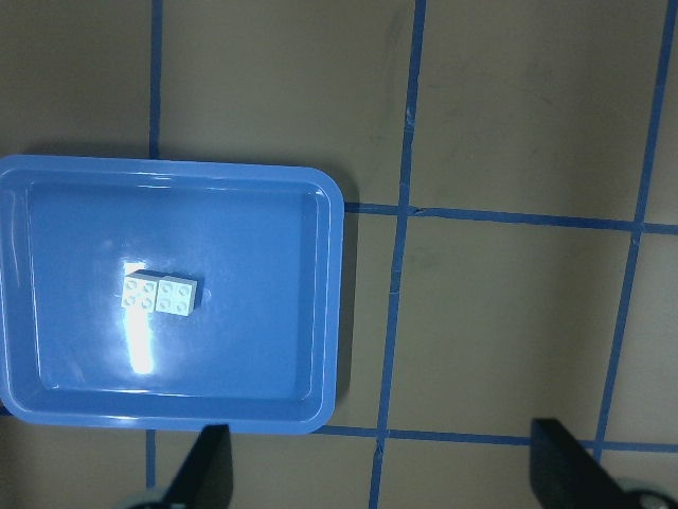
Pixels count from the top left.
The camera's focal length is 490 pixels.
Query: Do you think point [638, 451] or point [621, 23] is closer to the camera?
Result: Weighing point [638, 451] against point [621, 23] for camera distance, the nearer is point [621, 23].
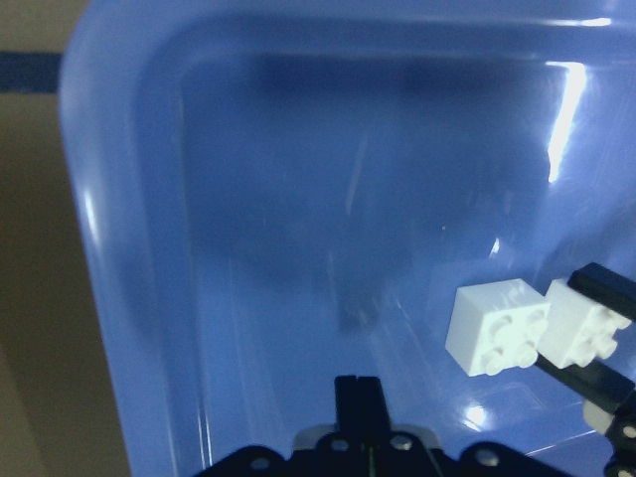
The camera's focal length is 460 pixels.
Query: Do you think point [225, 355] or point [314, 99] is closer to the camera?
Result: Weighing point [225, 355] against point [314, 99] for camera distance, the nearer is point [314, 99].
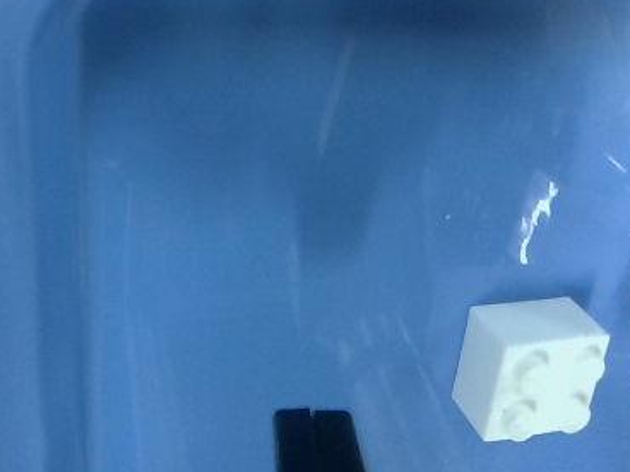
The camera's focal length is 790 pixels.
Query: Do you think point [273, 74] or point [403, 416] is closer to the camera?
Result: Weighing point [273, 74] against point [403, 416] for camera distance, the nearer is point [273, 74].
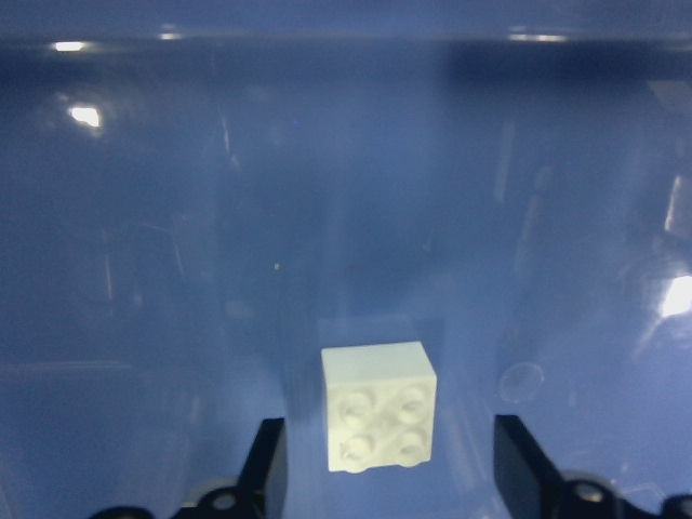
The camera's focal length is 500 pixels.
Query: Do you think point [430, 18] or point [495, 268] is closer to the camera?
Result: Weighing point [430, 18] against point [495, 268] for camera distance, the nearer is point [430, 18].
